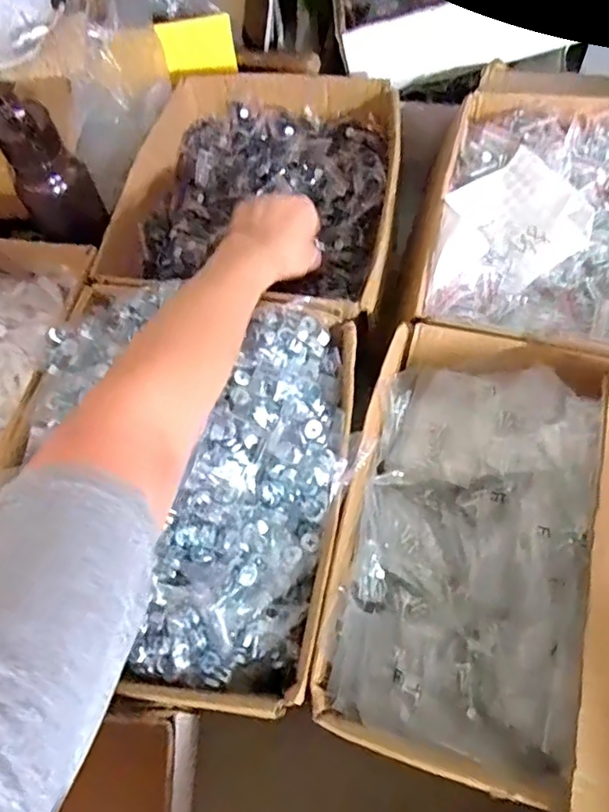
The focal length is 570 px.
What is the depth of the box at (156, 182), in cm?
63.0
